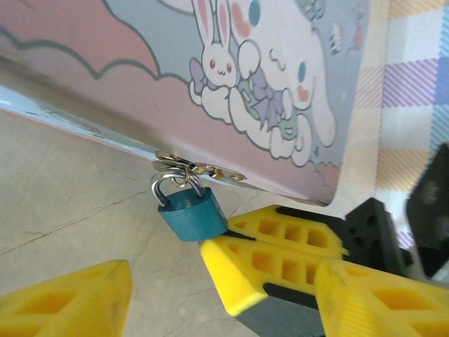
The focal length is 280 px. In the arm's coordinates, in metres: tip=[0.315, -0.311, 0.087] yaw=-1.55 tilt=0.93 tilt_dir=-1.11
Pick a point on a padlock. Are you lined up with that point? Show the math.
Padlock: at (192, 212)
Going straight down, the gripper lands at: (116, 232)
Gap right in the image ≈ 0.011 m
Gap up in the image ≈ 0.015 m
Image right, in the arm's axes = (cos(yaw), sin(yaw)) = (cos(-1.55), sin(-1.55)) = (0.021, -1.000)
Image up, in the arm's axes = (-sin(yaw), cos(yaw)) = (1.000, 0.021)
Move = gap right × image right + gap up × image up = 0.011 × (0.021, -1.000) + 0.015 × (1.000, 0.021) = (0.015, -0.011) m
Goal = tip + move = (0.315, -0.311) + (0.015, -0.011) = (0.330, -0.322) m
Length of the move = √(0.015² + (-0.011)²) = 0.019 m
Lined up (within 0.02 m)? 0.019 < 0.02, so yes
